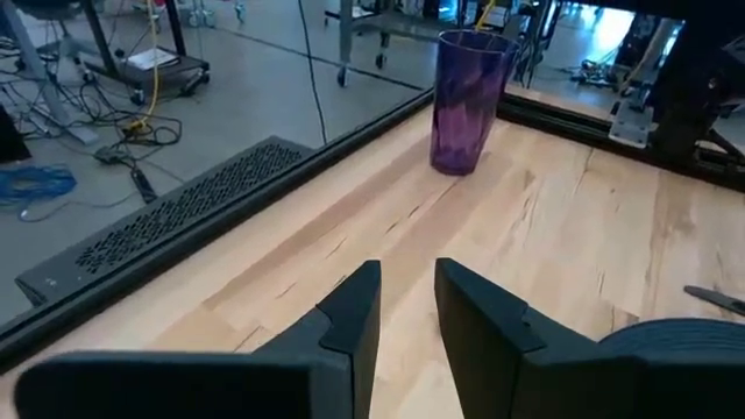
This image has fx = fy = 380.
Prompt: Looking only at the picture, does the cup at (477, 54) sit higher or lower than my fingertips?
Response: higher

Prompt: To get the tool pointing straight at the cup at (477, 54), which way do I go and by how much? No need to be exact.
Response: right: 9 centimeters and up: 8 centimeters

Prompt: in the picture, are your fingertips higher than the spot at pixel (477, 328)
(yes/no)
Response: yes

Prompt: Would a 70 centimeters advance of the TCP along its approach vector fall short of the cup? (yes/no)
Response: no

